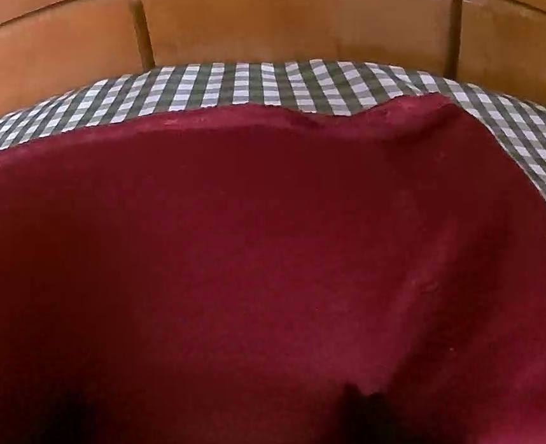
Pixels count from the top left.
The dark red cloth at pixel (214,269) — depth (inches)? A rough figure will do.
6 in
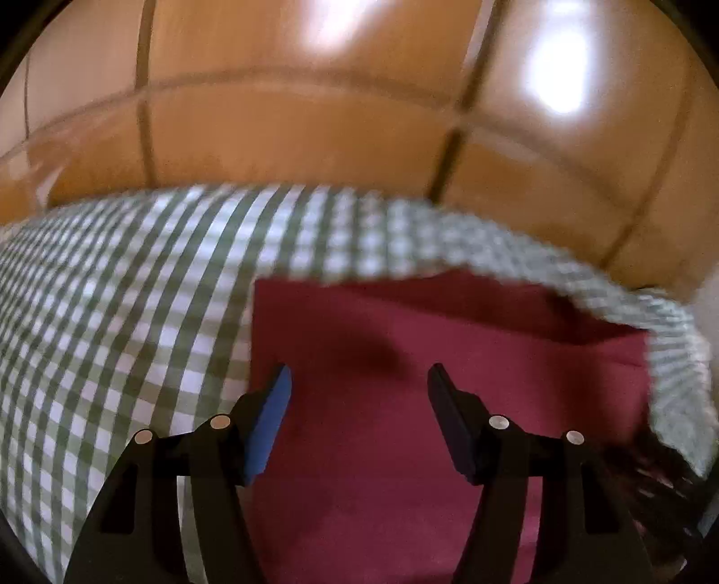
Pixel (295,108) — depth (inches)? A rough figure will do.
8 in
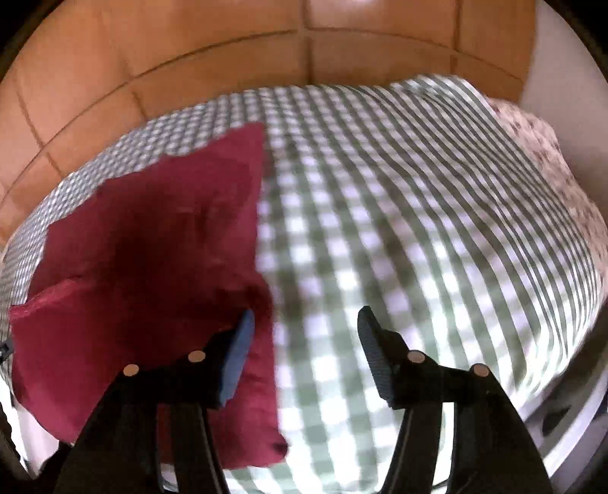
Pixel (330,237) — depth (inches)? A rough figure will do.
7 in
